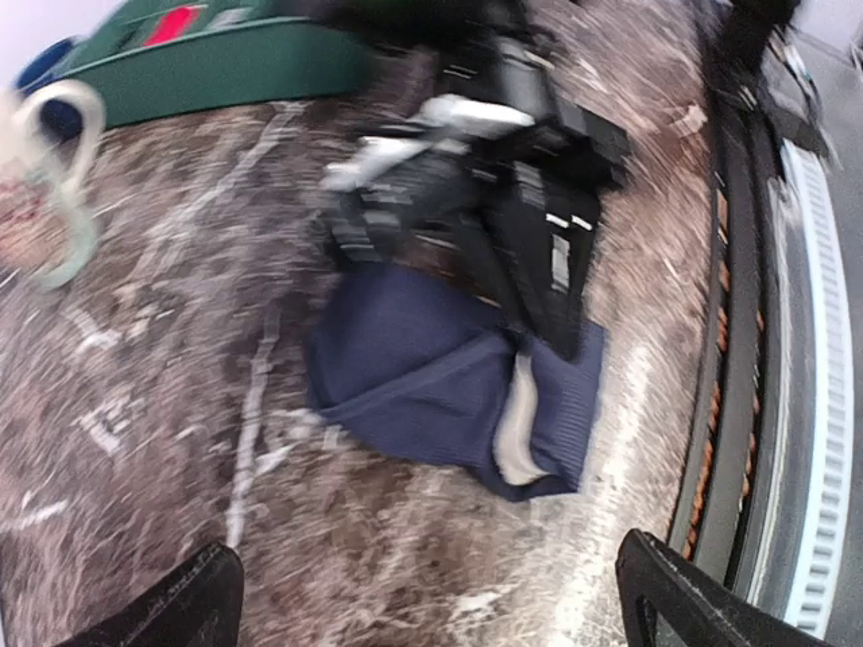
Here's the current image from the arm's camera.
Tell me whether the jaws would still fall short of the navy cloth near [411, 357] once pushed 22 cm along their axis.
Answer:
no
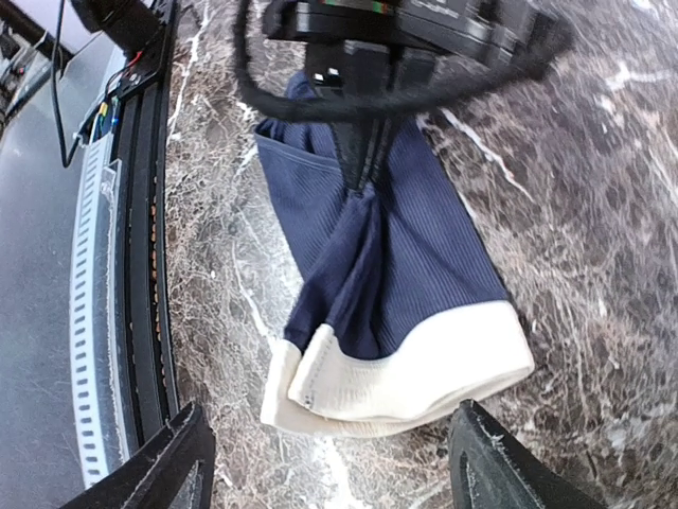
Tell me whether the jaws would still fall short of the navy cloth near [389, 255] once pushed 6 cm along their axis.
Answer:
yes
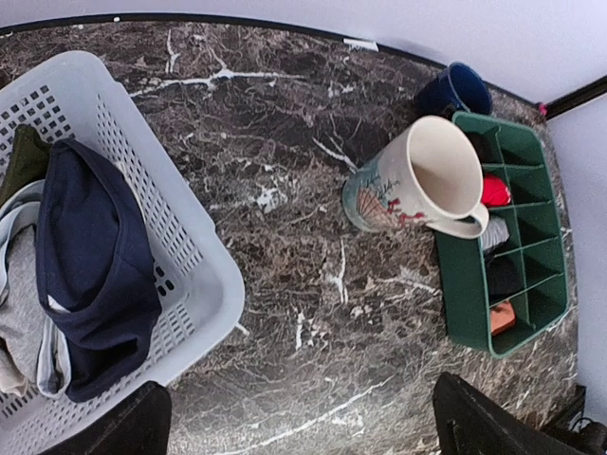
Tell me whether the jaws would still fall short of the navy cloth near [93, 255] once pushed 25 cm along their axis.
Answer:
no
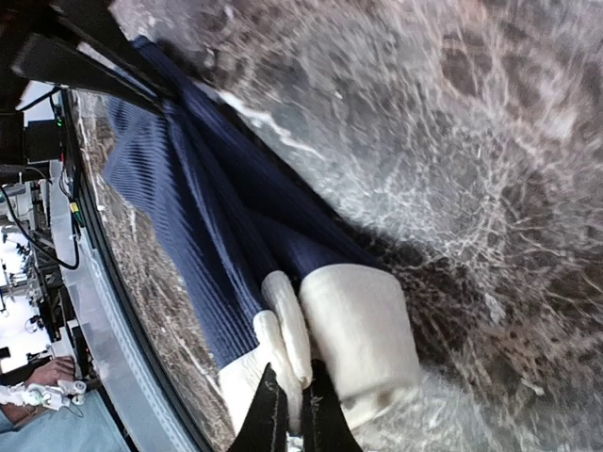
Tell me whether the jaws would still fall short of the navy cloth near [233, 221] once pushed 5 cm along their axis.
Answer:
no
